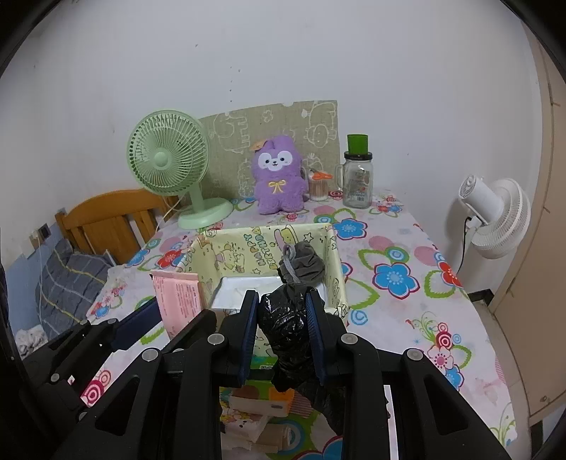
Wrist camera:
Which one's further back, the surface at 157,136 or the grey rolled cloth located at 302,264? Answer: surface at 157,136
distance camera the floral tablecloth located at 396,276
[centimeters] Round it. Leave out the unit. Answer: 32
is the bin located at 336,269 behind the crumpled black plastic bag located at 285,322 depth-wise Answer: yes
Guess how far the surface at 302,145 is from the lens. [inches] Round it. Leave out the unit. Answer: 24
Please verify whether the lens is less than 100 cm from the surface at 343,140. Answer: yes
